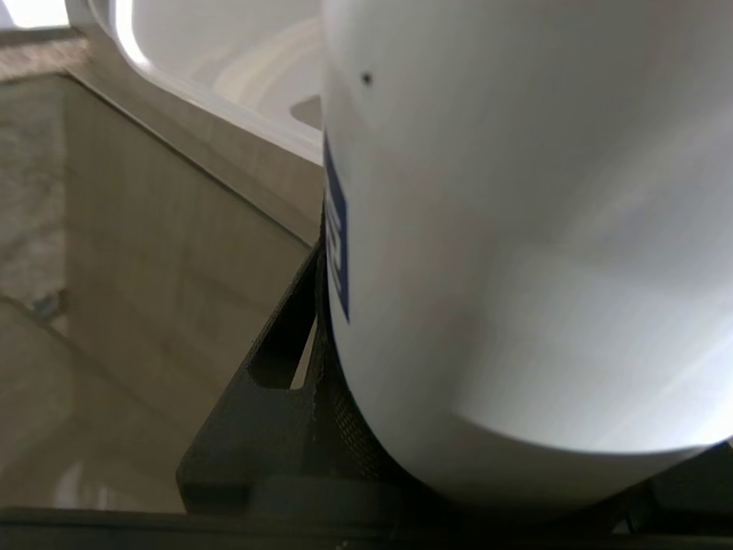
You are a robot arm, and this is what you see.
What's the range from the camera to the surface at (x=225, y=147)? 68.5 cm
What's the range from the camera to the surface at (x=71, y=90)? 74.4 cm
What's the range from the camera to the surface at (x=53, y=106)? 75.9 cm
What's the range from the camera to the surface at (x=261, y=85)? 25.7 cm
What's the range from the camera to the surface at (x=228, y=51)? 25.2 cm
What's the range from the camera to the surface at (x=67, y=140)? 80.7 cm
